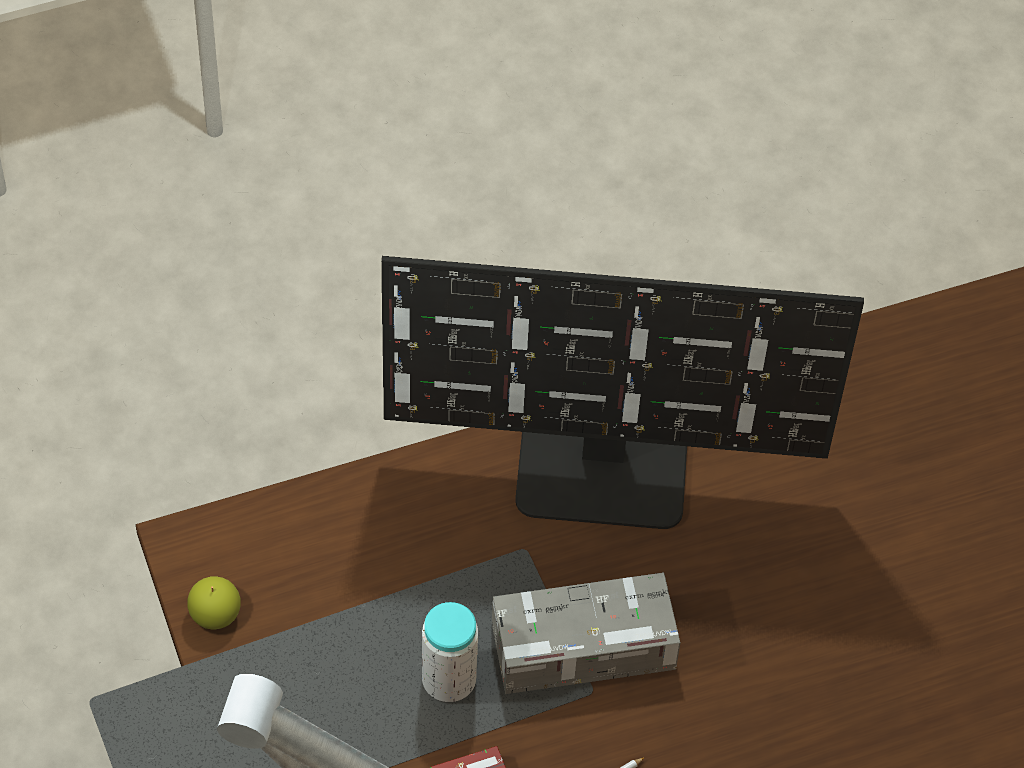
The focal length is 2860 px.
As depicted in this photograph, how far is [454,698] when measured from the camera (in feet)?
11.72

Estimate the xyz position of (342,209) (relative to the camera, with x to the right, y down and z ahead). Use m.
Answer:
(-0.285, -0.293, 4.805)

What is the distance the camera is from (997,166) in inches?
192.71

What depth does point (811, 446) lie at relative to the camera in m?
3.68

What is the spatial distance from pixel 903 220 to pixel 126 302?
1.31m

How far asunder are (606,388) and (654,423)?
98 millimetres

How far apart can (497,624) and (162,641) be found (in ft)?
3.07

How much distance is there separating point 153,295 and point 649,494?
125.6 centimetres

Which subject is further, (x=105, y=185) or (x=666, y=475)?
(x=105, y=185)

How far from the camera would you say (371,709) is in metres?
3.58

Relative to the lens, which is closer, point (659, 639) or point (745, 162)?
point (659, 639)

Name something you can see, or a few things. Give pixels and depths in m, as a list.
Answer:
- box [585,633]: 3.562 m
- monitor [612,376]: 3.584 m

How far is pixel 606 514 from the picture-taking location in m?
3.73

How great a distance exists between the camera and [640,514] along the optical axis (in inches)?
146.96

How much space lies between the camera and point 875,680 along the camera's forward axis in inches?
142.60

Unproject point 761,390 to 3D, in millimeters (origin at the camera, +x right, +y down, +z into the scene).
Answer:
(312, 8, 3582)

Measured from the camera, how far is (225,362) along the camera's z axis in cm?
463.2

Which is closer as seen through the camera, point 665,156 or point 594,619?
point 594,619
